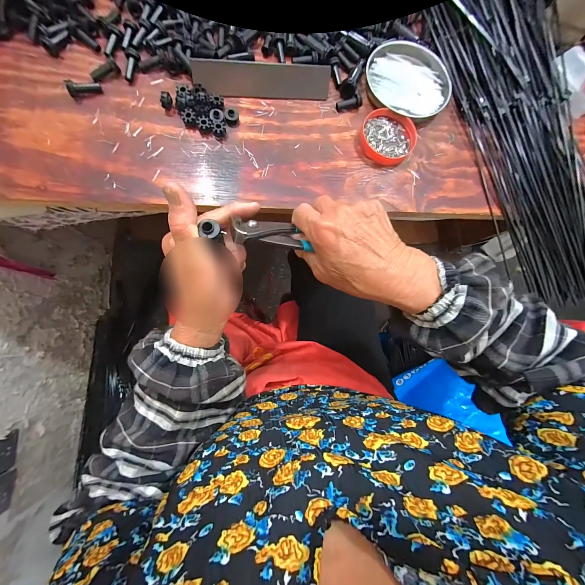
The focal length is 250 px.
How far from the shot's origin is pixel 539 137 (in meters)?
0.392

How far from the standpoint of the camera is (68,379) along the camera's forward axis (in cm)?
81.9

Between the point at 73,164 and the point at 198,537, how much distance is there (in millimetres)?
412

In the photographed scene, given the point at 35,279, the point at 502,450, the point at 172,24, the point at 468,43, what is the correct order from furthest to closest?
the point at 35,279 > the point at 468,43 > the point at 172,24 > the point at 502,450

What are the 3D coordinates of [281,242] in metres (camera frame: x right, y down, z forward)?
(-0.010, -0.044, 0.224)

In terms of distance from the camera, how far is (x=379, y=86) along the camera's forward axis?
38.3 centimetres

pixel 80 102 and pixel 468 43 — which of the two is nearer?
pixel 80 102

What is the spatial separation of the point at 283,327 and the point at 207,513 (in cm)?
41.6

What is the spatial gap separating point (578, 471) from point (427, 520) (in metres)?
0.109

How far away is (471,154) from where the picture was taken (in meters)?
0.391

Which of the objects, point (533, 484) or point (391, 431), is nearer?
point (533, 484)

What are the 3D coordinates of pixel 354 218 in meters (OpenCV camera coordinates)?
(0.052, -0.062, 0.209)

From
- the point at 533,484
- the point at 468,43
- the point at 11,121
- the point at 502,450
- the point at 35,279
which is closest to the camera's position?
the point at 533,484

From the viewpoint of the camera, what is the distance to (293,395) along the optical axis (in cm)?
29.8

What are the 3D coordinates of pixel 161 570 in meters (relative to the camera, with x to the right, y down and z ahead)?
(-0.074, 0.157, 0.142)

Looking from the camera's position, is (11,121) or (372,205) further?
(11,121)

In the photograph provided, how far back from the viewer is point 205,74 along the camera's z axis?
13.43 inches

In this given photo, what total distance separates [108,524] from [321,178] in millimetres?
415

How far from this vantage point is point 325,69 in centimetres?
35.8

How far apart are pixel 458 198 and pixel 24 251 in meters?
1.002

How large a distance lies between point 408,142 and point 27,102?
518mm

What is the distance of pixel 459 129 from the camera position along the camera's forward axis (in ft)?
1.305

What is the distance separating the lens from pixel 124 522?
0.193 meters
